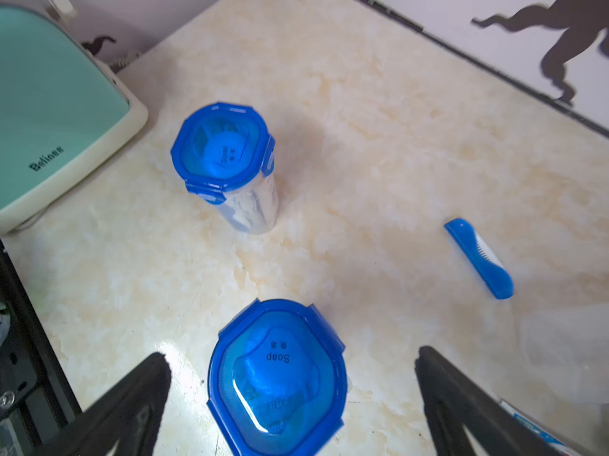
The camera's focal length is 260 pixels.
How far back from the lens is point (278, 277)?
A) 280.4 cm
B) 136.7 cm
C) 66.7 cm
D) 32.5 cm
D
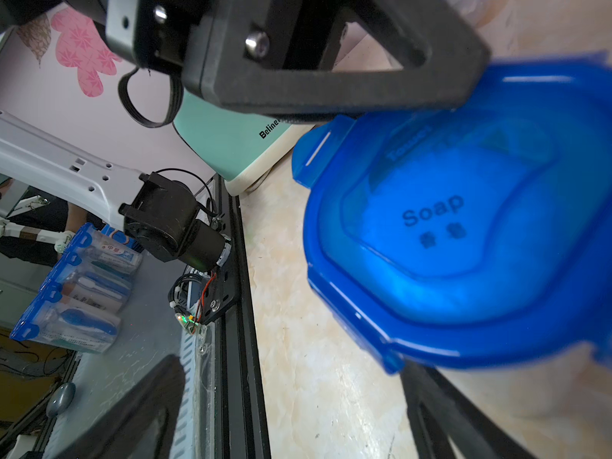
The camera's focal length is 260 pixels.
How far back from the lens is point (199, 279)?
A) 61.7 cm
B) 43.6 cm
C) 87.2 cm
B
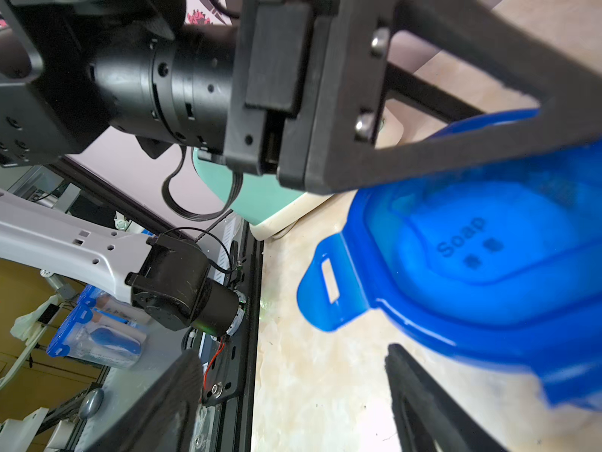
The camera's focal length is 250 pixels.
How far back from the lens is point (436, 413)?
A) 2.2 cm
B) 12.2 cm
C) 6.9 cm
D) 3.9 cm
C
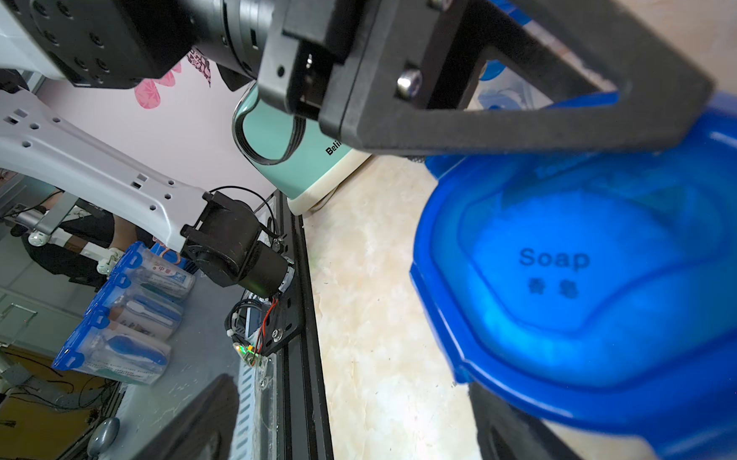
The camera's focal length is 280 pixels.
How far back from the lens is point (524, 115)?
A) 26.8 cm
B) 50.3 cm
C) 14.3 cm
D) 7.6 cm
D
